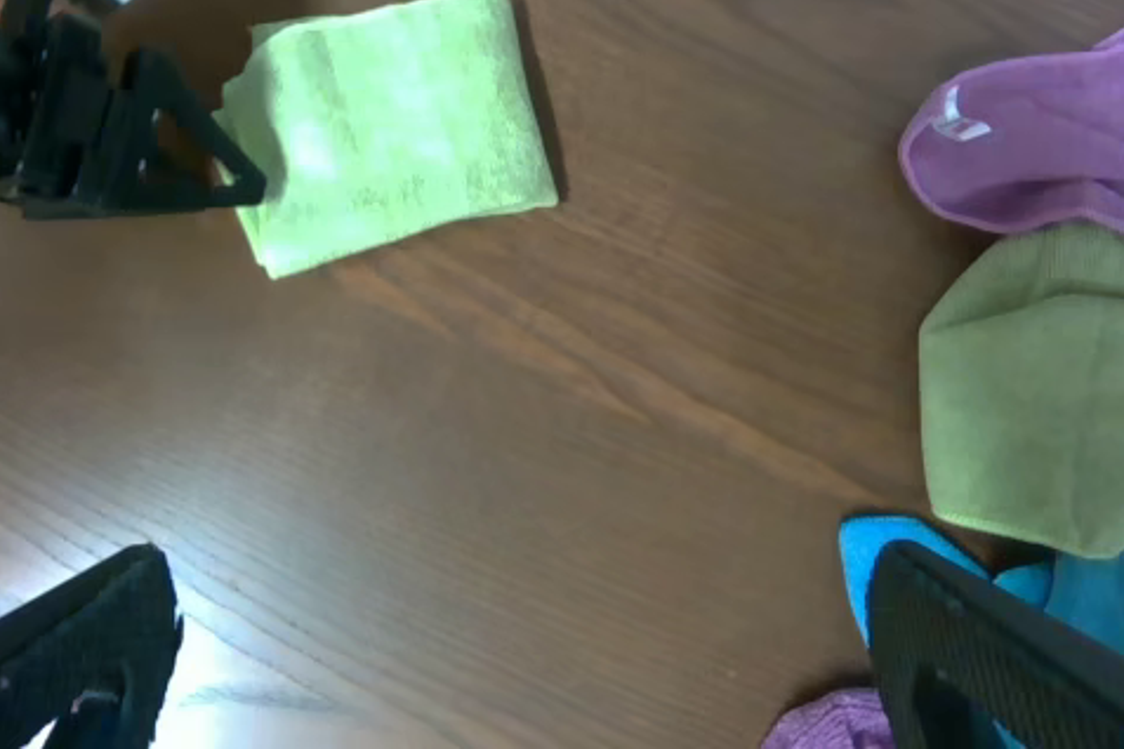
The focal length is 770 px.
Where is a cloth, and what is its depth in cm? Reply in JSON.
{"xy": [378, 114], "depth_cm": 38.1}
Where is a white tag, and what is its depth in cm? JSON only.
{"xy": [957, 128], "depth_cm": 40.3}
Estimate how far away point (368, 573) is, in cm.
36.4
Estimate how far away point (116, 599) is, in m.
0.084
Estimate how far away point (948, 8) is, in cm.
44.1
